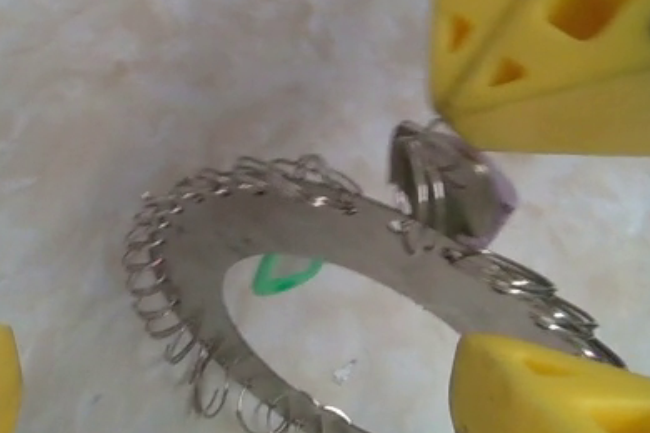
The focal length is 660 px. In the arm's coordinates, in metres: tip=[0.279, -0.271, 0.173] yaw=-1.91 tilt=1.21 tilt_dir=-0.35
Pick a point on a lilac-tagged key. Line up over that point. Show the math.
Lilac-tagged key: at (450, 190)
Spot straight below the gripper: below the picture
Offset right in the picture: about 0.041 m
Offset up in the picture: about 0.037 m
Picture right, in the arm's axes = (cos(yaw), sin(yaw)) = (cos(-1.91), sin(-1.91)) = (-0.333, -0.943)
Picture up, in the arm's axes = (-sin(yaw), cos(yaw)) = (0.943, -0.333)
Move = offset right * picture right + offset up * picture up = 0.041 * (-0.333, -0.943) + 0.037 * (0.943, -0.333) = (0.021, -0.051) m
Target = tip + move = (0.279, -0.271) + (0.021, -0.051) = (0.300, -0.322) m
Distance to move = sqrt(0.021^2 + (-0.051)^2) = 0.055 m
Lined up already (within 0.02 m)? 0.055 >= 0.02, so no
